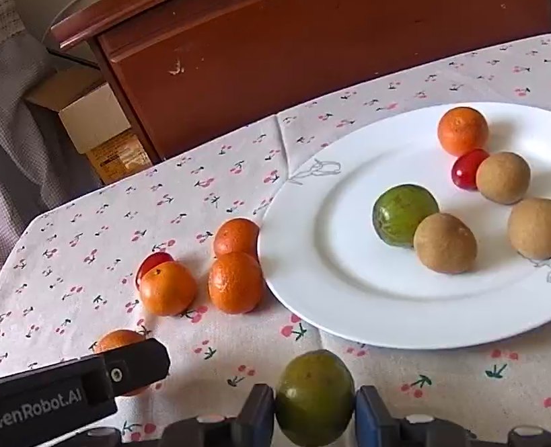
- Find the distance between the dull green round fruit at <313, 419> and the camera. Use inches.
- Approximately 5.0 in.
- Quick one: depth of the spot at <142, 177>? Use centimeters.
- Approximately 45.6 cm.
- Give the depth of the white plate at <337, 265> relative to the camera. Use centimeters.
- Approximately 24.6 cm.
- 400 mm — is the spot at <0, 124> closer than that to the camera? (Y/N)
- N.
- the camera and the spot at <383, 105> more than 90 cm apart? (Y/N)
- N.
